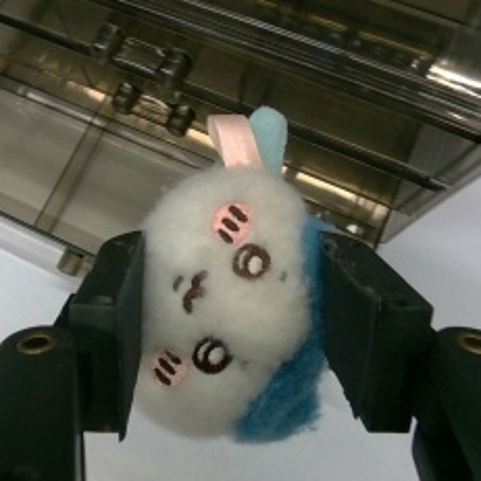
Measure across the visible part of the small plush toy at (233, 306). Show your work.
Real size ≈ 6.4 cm
Opposite edges: (225, 433), (245, 117)
Size in pixels = √((245 - 225)² + (433 - 117)²) = 317 px
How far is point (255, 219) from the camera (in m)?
0.078
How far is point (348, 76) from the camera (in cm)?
12.7
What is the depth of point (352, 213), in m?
0.204
